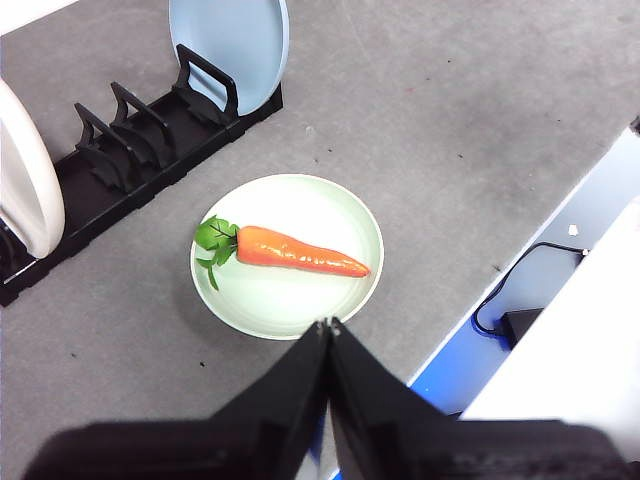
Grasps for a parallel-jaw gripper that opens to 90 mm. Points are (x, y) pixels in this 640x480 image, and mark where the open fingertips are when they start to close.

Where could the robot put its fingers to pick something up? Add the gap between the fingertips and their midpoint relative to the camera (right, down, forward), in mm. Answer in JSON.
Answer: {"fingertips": [[273, 225], [285, 286]], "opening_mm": 76, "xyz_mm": [-52, 15, 487]}

